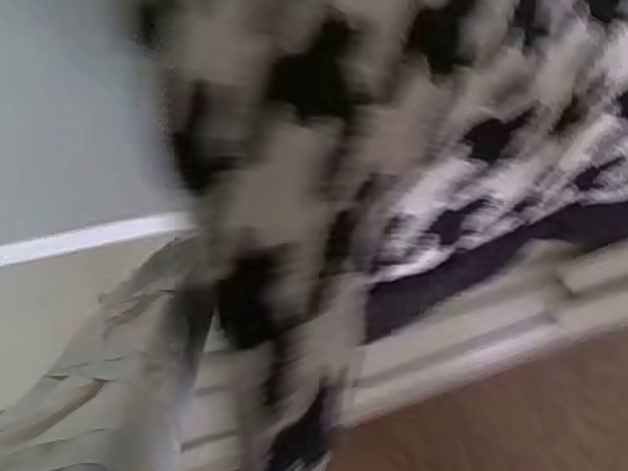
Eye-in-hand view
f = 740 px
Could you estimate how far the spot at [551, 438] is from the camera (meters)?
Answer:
0.826m or so.
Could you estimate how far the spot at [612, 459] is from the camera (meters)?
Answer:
0.844m or so.
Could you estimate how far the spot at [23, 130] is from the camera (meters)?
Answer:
0.195m or so.
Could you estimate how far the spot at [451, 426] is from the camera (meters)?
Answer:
0.781m or so.
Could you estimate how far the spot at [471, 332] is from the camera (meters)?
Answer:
0.743m or so.
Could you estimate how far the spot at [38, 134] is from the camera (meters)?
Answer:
0.196m or so.
